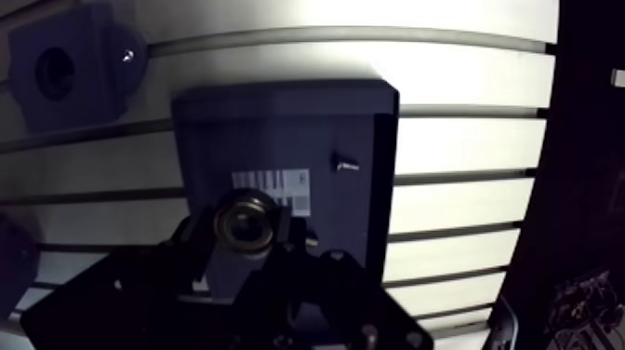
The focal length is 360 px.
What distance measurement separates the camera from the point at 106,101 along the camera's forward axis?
7.21 inches

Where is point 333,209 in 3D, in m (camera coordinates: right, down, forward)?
(0.017, 0.017, 0.245)

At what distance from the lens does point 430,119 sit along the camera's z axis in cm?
22.5

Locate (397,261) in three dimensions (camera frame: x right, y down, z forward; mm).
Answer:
(72, 62, 279)

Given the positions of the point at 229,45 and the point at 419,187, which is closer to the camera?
the point at 229,45

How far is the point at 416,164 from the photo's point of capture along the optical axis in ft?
0.785

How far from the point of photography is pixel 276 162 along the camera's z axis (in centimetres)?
22.7

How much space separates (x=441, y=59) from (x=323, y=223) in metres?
0.137

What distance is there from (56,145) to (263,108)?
6.73 inches

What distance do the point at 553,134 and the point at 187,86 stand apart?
1.548m

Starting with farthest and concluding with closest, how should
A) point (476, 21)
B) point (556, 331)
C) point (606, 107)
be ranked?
1. point (556, 331)
2. point (606, 107)
3. point (476, 21)

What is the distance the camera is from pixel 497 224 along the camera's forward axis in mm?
273

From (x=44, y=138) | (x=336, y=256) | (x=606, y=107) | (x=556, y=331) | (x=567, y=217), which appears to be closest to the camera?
(x=336, y=256)

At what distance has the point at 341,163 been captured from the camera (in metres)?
0.220

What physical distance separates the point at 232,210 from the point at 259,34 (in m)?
0.107

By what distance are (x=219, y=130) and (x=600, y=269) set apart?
2.404 m

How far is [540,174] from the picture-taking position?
4.392 feet

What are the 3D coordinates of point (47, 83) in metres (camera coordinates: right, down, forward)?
(-0.172, -0.067, 0.181)

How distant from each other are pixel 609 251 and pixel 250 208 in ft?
8.043

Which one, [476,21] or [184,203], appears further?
[184,203]

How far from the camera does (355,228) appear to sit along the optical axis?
253mm

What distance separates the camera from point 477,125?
0.227 meters

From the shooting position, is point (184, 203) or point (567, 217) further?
point (567, 217)
